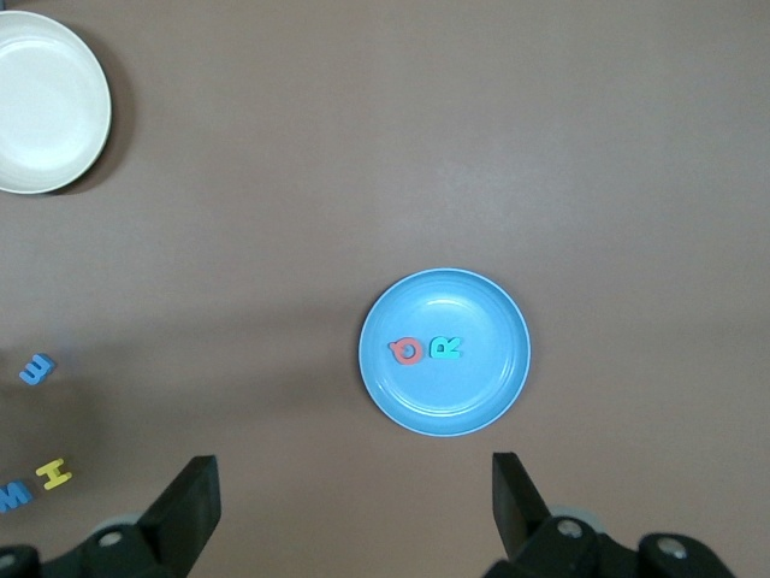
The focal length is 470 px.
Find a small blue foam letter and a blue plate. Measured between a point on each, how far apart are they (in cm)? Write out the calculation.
Small blue foam letter: pixel (41, 366), depth ≈ 56.1 cm
Blue plate: pixel (445, 336), depth ≈ 55.1 cm
Difference across the image ≈ 49.2 cm
Depth difference = 56.1 - 55.1 = 1.0 cm
Distance = sqrt(difference across the image^2 + depth difference^2) = sqrt(49.2^2 + 1.0^2) = 49.2 cm
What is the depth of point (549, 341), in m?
0.557
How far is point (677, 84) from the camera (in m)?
0.529
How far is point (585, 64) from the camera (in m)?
0.529
